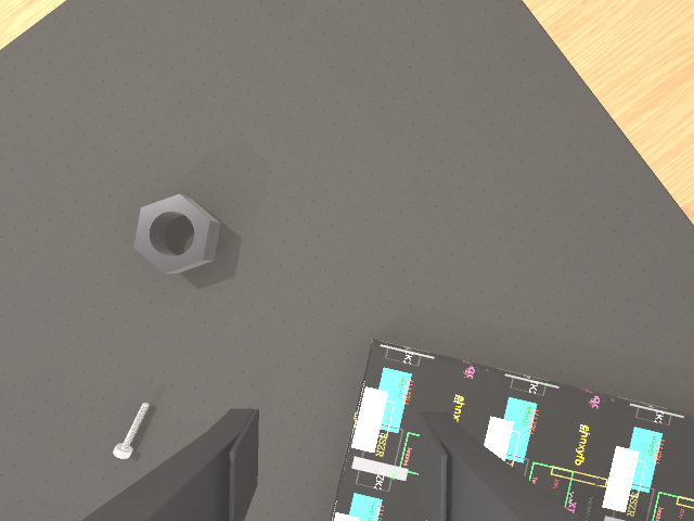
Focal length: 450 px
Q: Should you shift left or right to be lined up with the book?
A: Right
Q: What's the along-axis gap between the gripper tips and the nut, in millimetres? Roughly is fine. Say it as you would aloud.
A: One hundred eighteen millimetres
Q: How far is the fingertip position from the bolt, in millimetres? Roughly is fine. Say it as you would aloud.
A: One hundred eighty-one millimetres
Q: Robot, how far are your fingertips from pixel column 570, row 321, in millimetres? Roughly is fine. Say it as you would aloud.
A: One hundred eighty-six millimetres
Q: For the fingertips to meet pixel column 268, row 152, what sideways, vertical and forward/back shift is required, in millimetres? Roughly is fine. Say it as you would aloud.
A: Forty-three millimetres to the left, then one hundred twenty-one millimetres up, then one hundred twenty-nine millimetres forward
